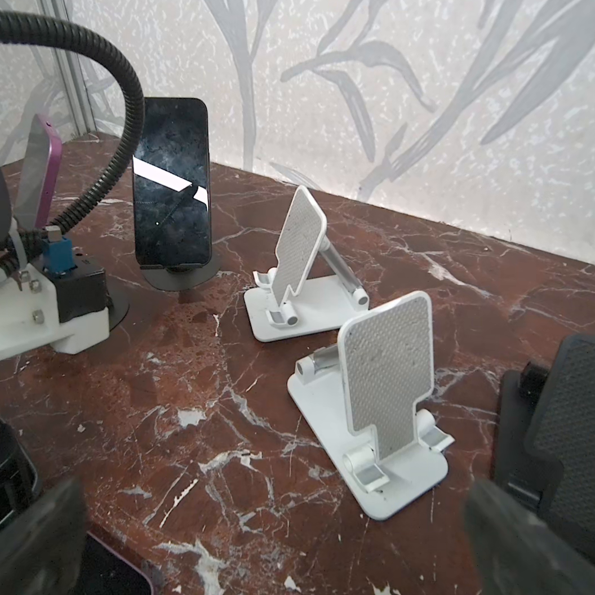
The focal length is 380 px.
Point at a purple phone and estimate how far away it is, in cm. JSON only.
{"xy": [45, 143], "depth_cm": 26.4}
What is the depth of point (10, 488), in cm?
18.5
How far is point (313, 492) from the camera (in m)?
0.24
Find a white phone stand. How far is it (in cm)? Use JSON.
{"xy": [357, 387], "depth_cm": 20.9}
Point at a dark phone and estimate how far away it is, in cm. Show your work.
Location: (173, 230)
Opposite edges: (133, 183), (208, 181)
Apparent span = √((208 - 133)² + (183 - 181)²) = 75 px
Actual span ≈ 6.9 cm
Distance = focal length · actual span / apparent span = 380 · 6.9 / 75 = 35.0 cm
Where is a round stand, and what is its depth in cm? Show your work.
Location: (169, 280)
Opposite edges: (147, 282), (218, 268)
Apparent span = √((218 - 147)² + (282 - 268)²) = 72 px
Actual span ≈ 7.4 cm
Distance = focal length · actual span / apparent span = 380 · 7.4 / 72 = 39.1 cm
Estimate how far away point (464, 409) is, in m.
0.29
